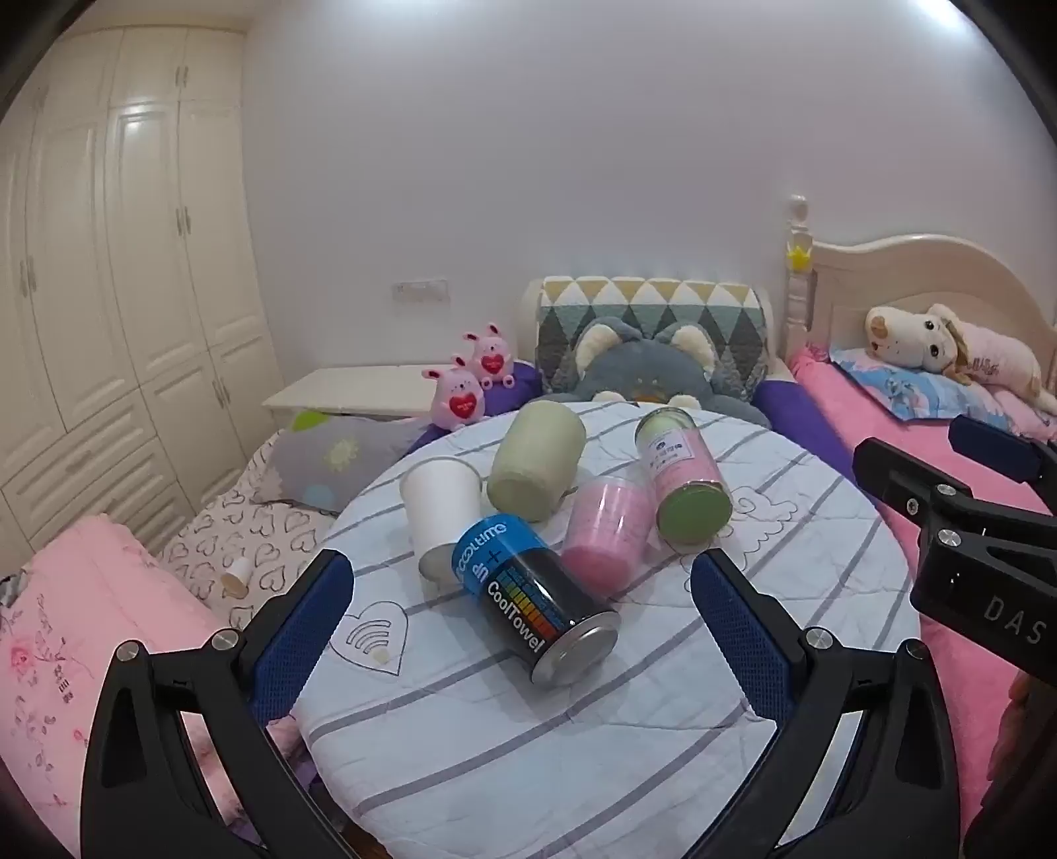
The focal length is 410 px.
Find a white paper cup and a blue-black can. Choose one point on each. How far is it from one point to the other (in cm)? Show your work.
White paper cup: pixel (438, 490), depth ≈ 31.2 cm
Blue-black can: pixel (559, 628), depth ≈ 19.6 cm
Gap across the image ≈ 10.3 cm
Depth gap = 31.2 - 19.6 = 11.6 cm
Distance = √(gap across the image² + depth gap²) = √(10.3² + 11.6²) = 15.5 cm
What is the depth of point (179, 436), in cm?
127.8
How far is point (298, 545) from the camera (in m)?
0.944
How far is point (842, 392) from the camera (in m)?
0.822
